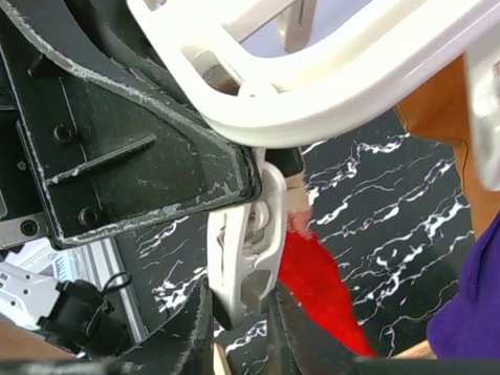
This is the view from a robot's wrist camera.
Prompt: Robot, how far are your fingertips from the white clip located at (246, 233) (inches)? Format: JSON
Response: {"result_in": 1.6}

